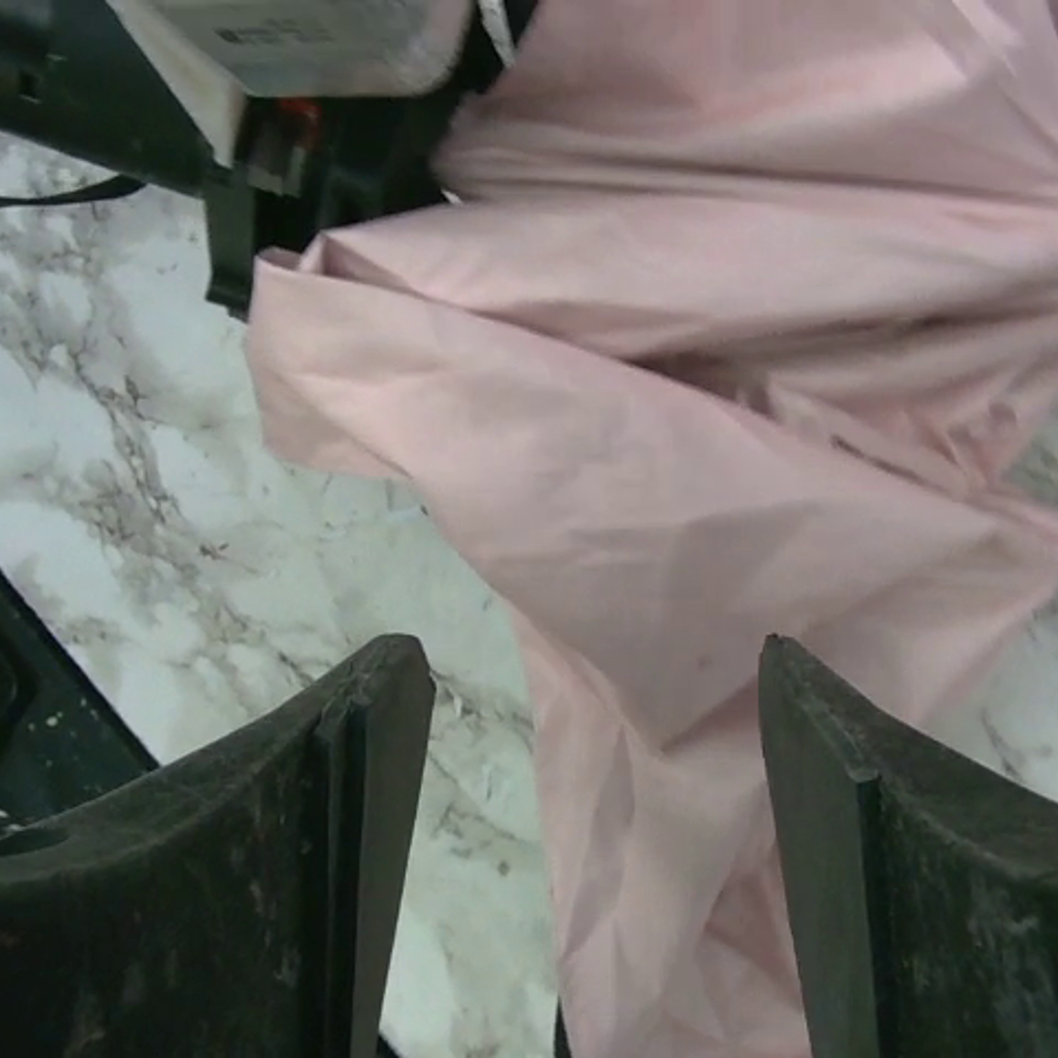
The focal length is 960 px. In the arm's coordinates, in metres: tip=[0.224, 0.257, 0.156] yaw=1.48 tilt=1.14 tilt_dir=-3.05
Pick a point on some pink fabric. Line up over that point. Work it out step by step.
Pink fabric: pixel (814, 243)
Where the gripper would land: (661, 672)
Gap right in the picture ~ 0.034 m
Gap up in the picture ~ 0.078 m
Picture right, in the arm's axes = (cos(yaw), sin(yaw)) = (cos(1.48), sin(1.48)) = (0.091, 0.996)
Picture up, in the arm's axes = (-sin(yaw), cos(yaw)) = (-0.996, 0.091)
Move = gap right * picture right + gap up * picture up = 0.034 * (0.091, 0.996) + 0.078 * (-0.996, 0.091) = (-0.075, 0.041) m
Goal = tip + move = (0.224, 0.257) + (-0.075, 0.041) = (0.149, 0.298) m
Distance to move = sqrt((-0.075)**2 + 0.041**2) = 0.085 m
Lined up already (within 0.02 m)? 0.085 >= 0.02, so no
